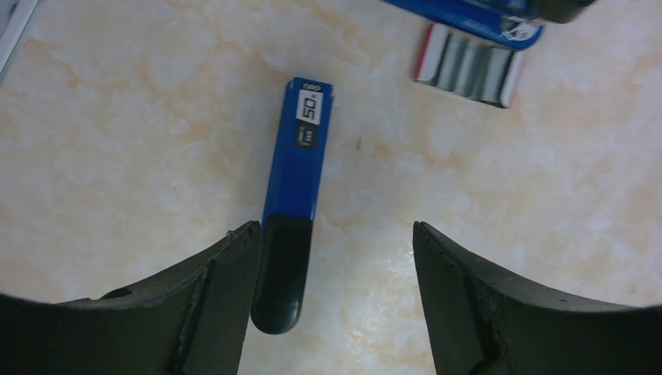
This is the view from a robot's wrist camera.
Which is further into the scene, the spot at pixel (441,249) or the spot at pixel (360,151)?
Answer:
That's the spot at pixel (360,151).
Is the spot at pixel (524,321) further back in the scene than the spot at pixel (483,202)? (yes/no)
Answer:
no
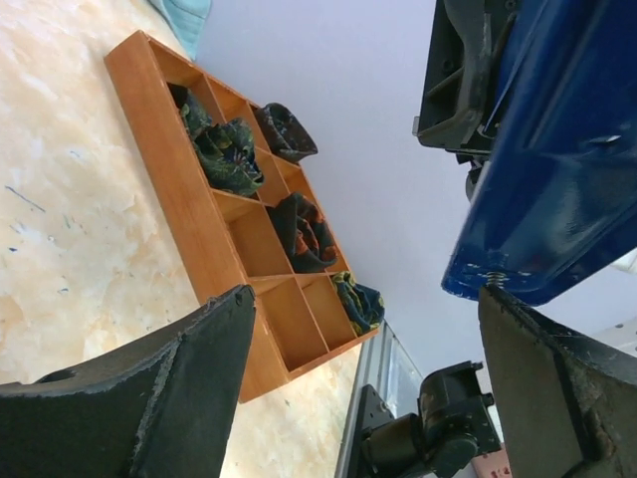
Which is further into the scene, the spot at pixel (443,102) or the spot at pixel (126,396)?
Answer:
That's the spot at pixel (443,102).
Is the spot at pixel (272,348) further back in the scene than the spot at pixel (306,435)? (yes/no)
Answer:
no
